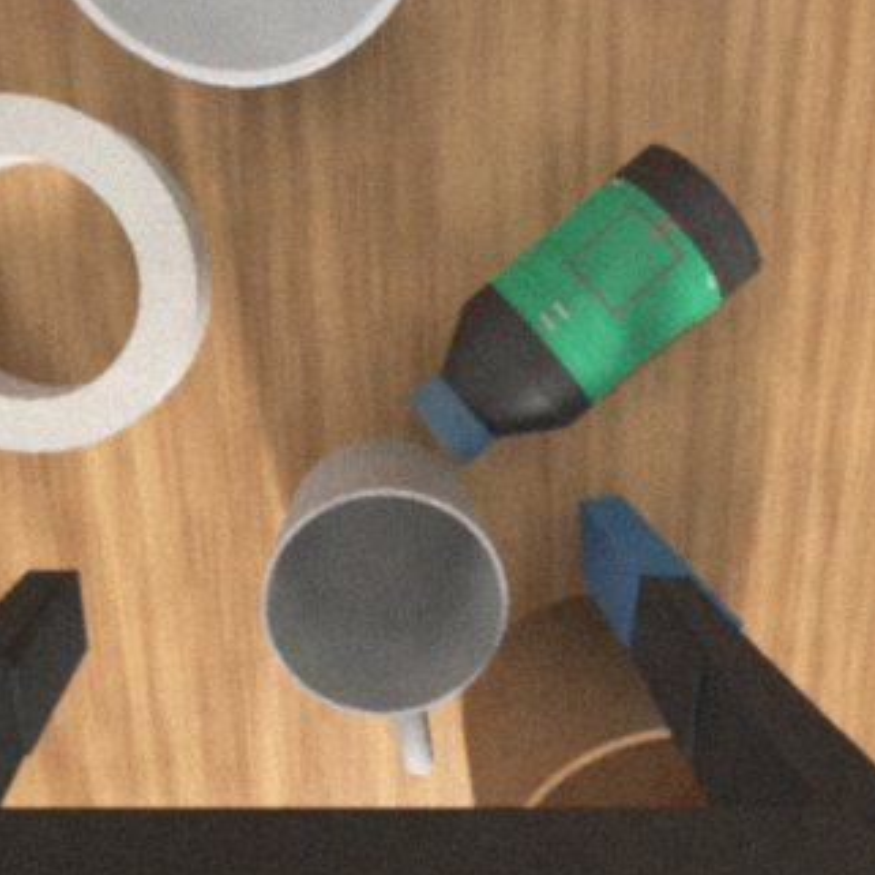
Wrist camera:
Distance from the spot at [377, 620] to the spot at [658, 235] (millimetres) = 165
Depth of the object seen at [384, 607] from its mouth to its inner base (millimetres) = 63
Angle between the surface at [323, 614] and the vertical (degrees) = 3
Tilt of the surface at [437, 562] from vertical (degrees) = 89
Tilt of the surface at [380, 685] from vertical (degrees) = 1
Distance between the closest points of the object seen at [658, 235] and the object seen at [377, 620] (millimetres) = 7
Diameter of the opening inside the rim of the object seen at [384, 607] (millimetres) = 69
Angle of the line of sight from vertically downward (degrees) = 15
